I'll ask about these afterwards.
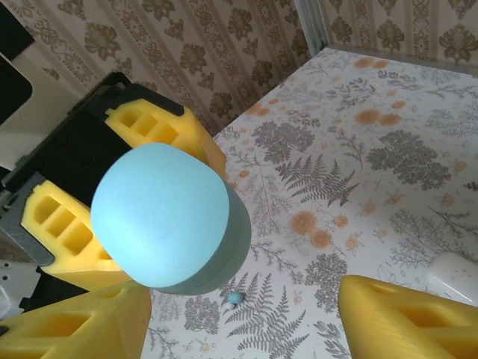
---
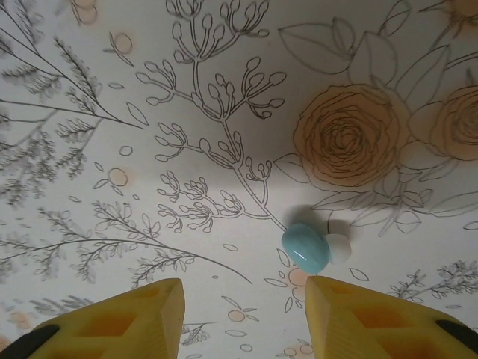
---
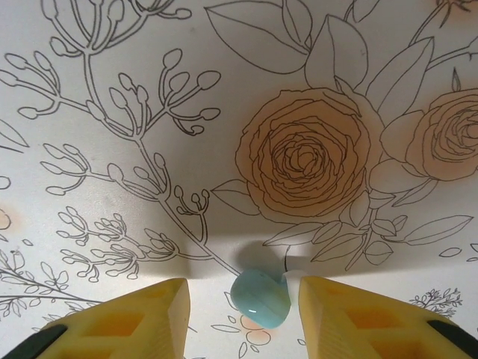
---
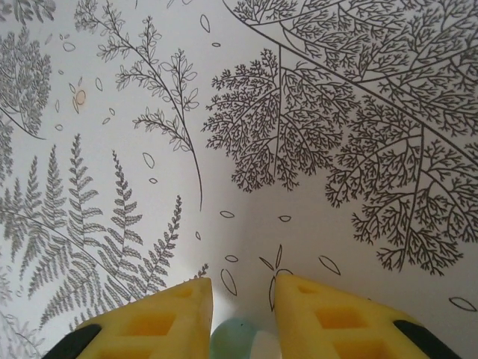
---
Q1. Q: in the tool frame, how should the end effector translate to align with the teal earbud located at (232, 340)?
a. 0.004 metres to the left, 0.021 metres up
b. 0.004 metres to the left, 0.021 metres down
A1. b. 0.004 metres to the left, 0.021 metres down

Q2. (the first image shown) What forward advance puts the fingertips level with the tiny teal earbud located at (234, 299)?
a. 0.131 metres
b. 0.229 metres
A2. b. 0.229 metres

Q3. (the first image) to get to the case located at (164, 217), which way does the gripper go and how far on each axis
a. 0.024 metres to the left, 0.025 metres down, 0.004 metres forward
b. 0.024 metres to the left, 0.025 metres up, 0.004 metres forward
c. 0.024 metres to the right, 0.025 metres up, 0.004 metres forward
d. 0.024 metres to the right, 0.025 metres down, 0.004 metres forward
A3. b. 0.024 metres to the left, 0.025 metres up, 0.004 metres forward

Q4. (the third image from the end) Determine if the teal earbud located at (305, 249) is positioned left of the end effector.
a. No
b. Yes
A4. a. No

